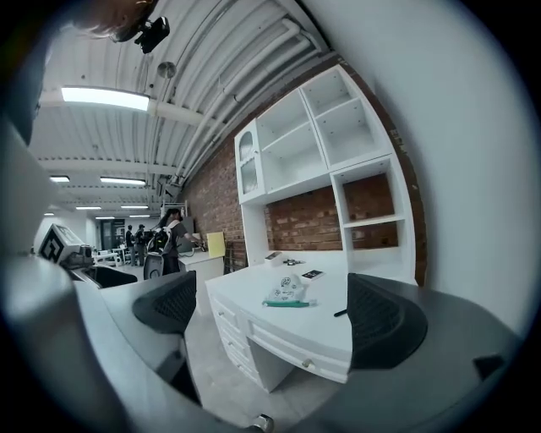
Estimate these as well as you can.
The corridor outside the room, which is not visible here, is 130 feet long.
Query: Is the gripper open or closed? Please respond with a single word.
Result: Open
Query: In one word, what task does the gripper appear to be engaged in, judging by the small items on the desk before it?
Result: Tidying
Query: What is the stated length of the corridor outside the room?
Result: 130 feet
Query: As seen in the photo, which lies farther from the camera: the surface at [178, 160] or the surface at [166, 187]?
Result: the surface at [166, 187]
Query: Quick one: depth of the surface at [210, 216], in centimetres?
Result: about 217.5 cm
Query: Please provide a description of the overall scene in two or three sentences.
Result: The photo shows a white desk with drawers and a hutch of open compartments standing against a brick wall, with a few small items on the desktop. Two dark gripper fingers extend into the foreground. To the left, a large room with ceiling lights and exposed pipes stretches into the background, where several people are standing.
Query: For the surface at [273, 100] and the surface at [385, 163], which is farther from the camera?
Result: the surface at [273, 100]
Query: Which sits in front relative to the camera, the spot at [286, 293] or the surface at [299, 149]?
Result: the spot at [286, 293]
